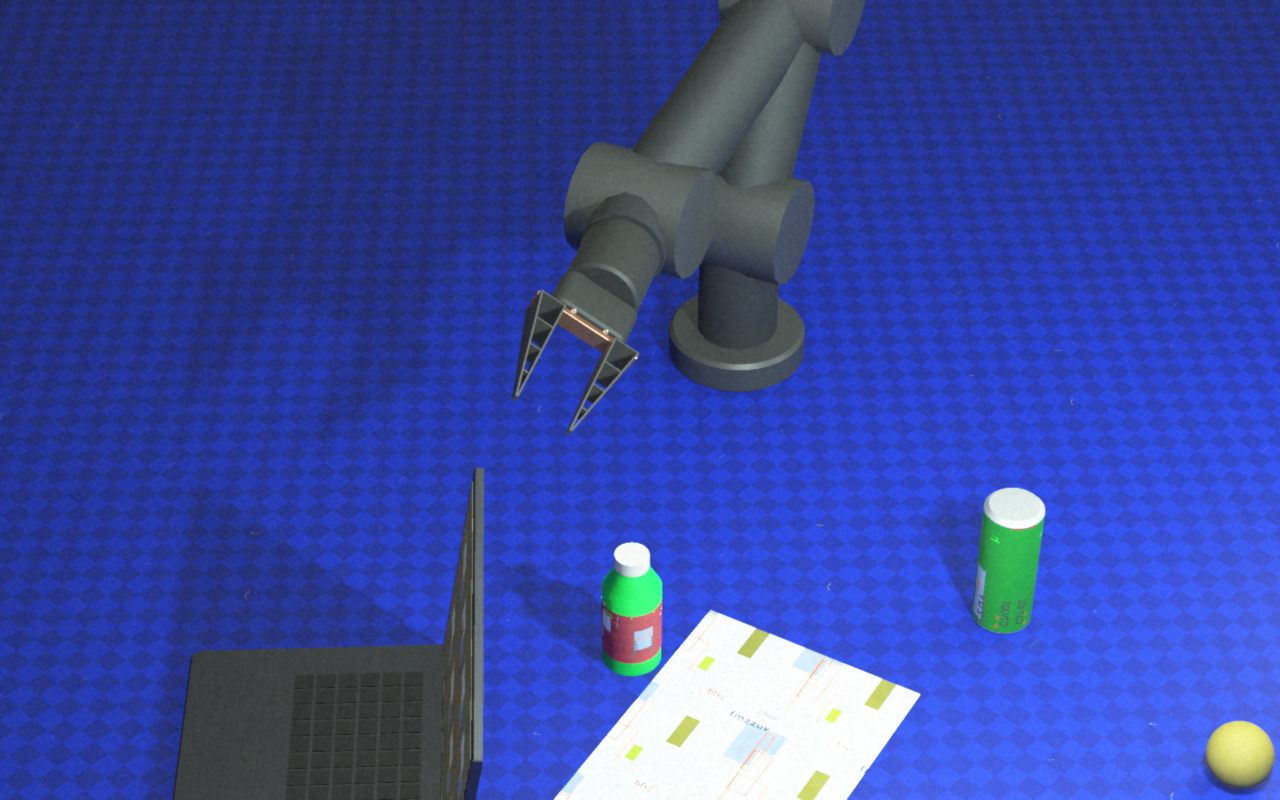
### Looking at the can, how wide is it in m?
It's about 0.05 m across.

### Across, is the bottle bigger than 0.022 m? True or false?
true

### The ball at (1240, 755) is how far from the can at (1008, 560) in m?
0.26 m or so.

